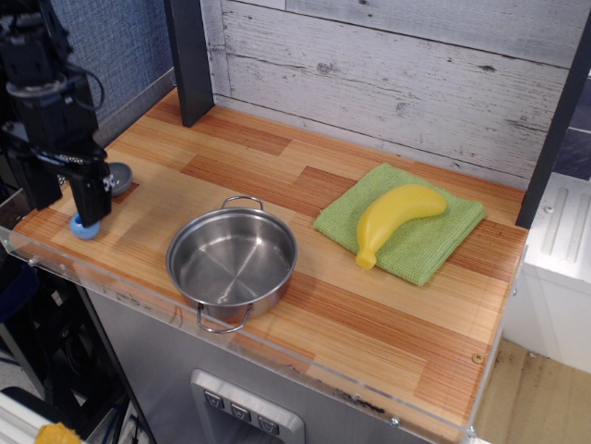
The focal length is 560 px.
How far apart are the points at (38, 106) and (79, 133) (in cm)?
4.1
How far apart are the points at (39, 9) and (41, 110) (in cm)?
6.8
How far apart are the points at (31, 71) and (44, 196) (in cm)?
12.1
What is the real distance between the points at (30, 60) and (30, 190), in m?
0.117
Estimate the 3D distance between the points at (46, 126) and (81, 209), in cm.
6.7
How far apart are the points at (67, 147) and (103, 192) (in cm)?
4.6
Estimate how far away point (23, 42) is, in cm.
36.8
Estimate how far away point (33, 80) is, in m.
0.383
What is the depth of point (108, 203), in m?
0.447
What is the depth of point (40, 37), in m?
0.371
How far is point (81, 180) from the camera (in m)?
0.408
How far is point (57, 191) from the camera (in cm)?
47.6
